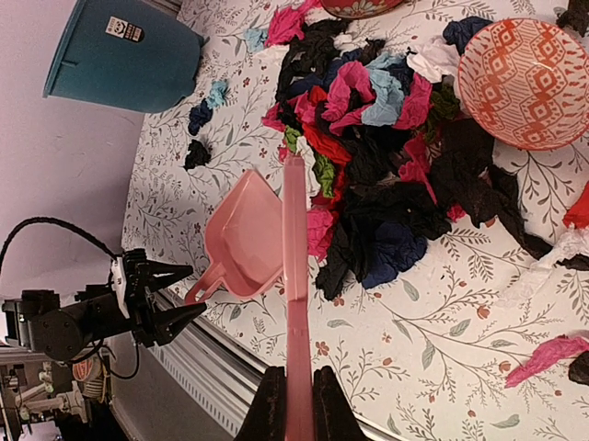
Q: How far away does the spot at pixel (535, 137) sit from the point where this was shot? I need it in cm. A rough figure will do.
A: 20
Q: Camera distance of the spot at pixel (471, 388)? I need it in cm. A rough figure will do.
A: 23
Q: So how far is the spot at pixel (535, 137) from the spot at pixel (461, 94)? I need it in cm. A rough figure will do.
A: 8
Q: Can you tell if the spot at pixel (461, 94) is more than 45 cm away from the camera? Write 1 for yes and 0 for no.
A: 0
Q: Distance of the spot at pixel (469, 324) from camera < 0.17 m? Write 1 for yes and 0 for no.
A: 0
